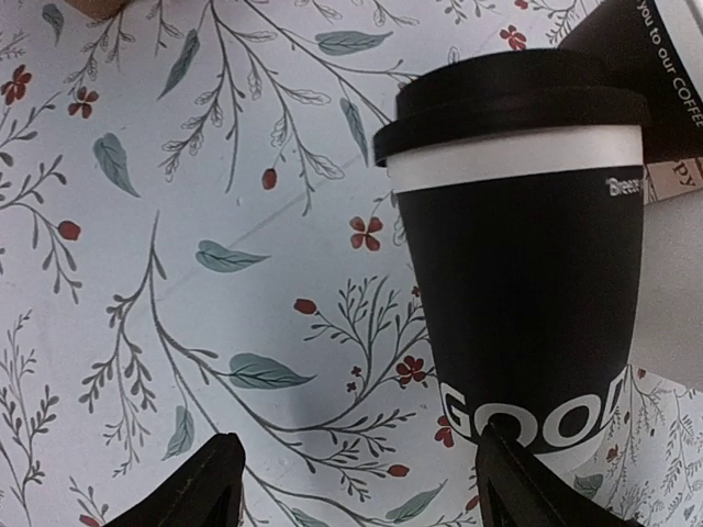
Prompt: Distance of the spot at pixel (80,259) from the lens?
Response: 119 millimetres.

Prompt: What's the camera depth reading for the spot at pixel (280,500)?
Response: 133 millimetres.

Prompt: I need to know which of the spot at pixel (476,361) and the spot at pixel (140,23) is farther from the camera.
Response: The spot at pixel (140,23).

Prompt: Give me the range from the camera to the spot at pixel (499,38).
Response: 160 millimetres.

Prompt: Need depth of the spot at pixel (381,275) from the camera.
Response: 144 millimetres.

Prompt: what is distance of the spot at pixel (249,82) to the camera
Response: 134 millimetres.

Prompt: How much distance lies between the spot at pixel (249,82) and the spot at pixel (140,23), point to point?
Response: 64 millimetres.

